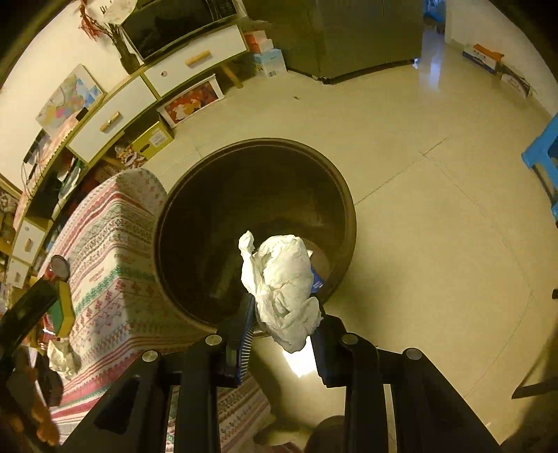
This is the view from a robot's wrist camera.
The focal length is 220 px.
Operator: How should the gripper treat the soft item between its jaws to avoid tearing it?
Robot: It should squeeze the crumpled white item only lightly and move it smoothly.
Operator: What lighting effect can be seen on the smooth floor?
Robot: Bright glare reflects off the pale floor in places.
Operator: Could you tell me the width of the crumpled white paper wad seen at [283, 282] in mm? Leave out the unit.
Robot: 33
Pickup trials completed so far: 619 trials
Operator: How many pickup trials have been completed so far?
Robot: So far, 619 trials have been completed.
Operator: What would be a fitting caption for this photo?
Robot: A black gripper holds something over an open round container in a furnished room.
